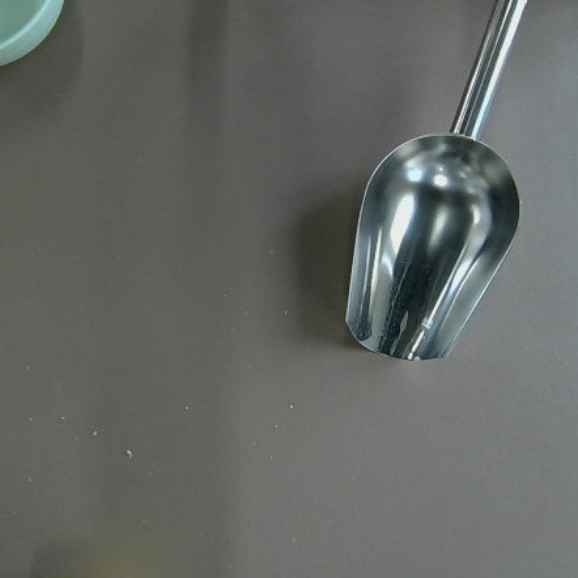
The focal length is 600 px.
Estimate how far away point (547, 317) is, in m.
0.403
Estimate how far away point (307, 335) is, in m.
0.409
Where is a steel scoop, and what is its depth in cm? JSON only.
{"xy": [430, 254], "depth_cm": 39.3}
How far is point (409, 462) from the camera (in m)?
0.398
